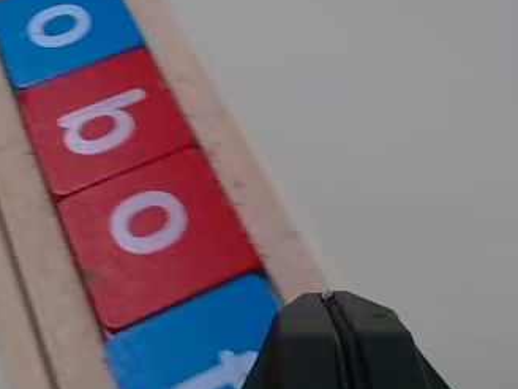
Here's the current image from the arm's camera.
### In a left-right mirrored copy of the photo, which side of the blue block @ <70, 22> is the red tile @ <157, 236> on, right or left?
left

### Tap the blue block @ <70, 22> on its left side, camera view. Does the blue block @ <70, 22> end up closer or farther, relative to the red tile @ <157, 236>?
closer

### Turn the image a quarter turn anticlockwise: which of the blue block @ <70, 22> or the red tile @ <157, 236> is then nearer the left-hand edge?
the blue block

